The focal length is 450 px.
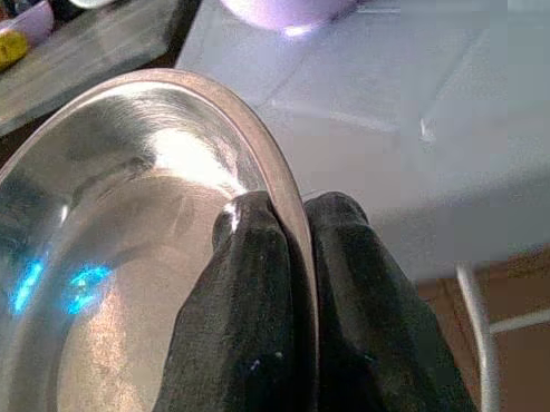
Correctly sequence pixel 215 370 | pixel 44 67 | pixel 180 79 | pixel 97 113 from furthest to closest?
pixel 44 67, pixel 97 113, pixel 180 79, pixel 215 370

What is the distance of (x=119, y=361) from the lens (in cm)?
15.3

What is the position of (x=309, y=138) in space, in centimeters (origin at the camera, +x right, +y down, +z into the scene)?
(1.8, -3.5, 23.6)

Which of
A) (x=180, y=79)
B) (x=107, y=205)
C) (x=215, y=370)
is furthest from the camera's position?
(x=107, y=205)

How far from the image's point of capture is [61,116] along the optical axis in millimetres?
158

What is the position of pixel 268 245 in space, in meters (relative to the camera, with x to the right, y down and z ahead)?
(-0.001, 0.006, 0.074)

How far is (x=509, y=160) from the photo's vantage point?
17.2 cm

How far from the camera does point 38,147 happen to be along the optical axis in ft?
0.54

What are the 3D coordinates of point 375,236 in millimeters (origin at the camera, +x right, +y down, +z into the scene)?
(17, 5, 77)

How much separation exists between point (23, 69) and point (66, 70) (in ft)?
0.85

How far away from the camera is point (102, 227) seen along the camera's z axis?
0.18m

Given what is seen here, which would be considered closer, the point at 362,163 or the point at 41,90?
the point at 362,163

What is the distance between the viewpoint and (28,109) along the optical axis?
1.978ft

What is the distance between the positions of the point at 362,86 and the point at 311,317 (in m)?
0.20

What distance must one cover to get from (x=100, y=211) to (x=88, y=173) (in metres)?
0.02

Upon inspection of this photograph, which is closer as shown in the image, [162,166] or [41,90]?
[162,166]

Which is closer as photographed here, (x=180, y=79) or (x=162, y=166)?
(x=180, y=79)

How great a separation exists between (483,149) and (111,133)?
0.14 metres

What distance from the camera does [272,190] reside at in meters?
0.09

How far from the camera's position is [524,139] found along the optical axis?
6.90 inches

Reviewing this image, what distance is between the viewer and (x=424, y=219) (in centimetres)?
17.7

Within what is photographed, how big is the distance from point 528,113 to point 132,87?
0.500ft

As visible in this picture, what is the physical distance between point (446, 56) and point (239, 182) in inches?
6.30
